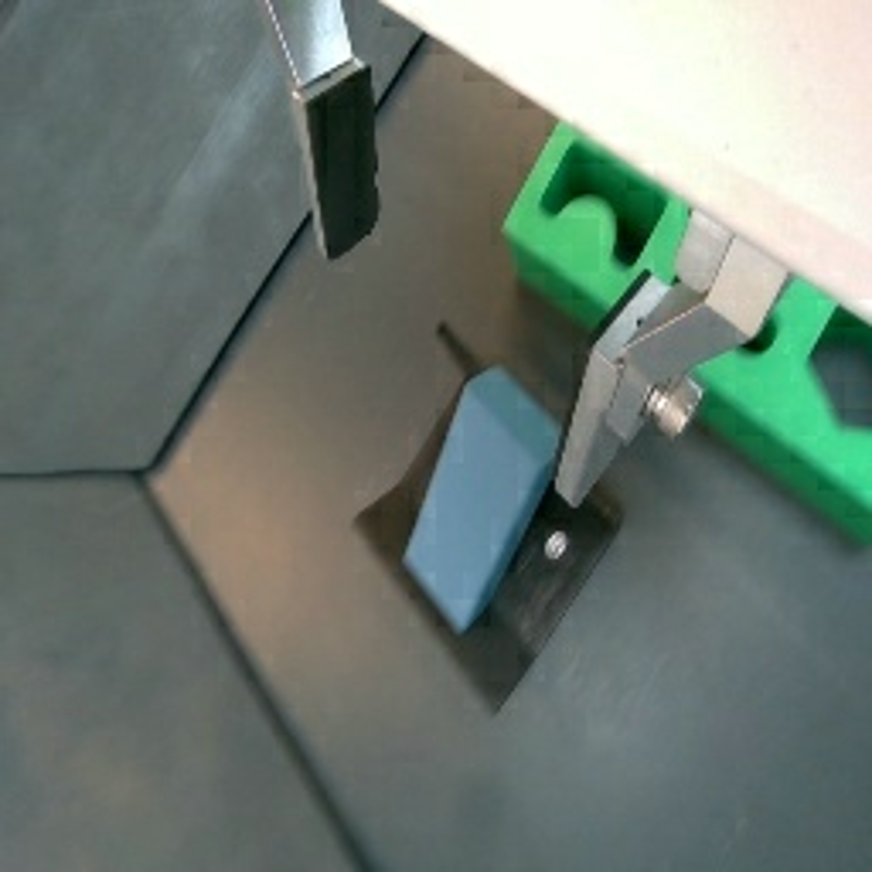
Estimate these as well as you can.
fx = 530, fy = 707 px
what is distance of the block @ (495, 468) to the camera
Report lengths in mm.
260 mm.
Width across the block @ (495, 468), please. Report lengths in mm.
56 mm.
